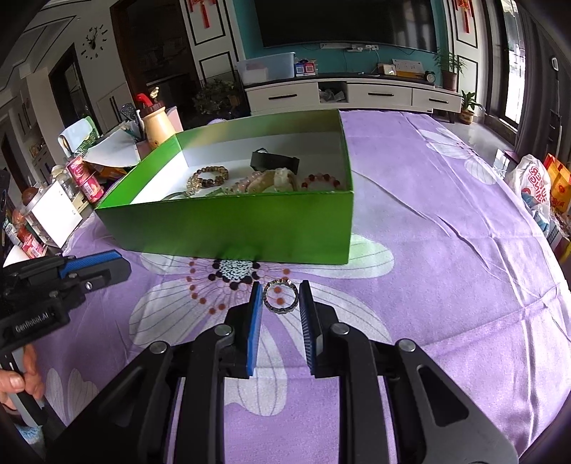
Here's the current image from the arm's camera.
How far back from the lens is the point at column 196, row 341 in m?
0.070 m
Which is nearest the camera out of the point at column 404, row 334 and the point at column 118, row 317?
The point at column 404, row 334
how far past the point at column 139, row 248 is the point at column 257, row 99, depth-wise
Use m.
1.372 m
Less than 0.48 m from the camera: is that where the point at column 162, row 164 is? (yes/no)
Yes
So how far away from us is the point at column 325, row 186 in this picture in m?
0.251 m
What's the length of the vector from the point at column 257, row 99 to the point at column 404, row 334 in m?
1.907 m
